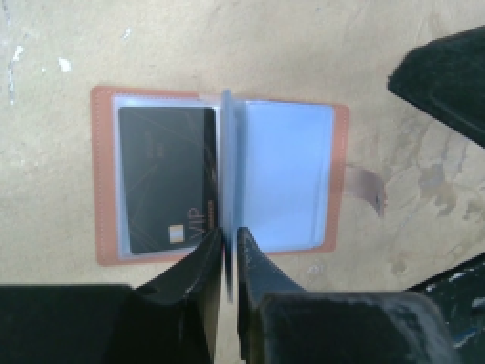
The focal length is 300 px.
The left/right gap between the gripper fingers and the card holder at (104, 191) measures 75 millimetres to the left.
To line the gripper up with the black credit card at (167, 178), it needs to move 38 millimetres to the left.
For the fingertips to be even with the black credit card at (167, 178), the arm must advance 40 millimetres.
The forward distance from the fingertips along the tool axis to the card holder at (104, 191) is 33 millimetres.
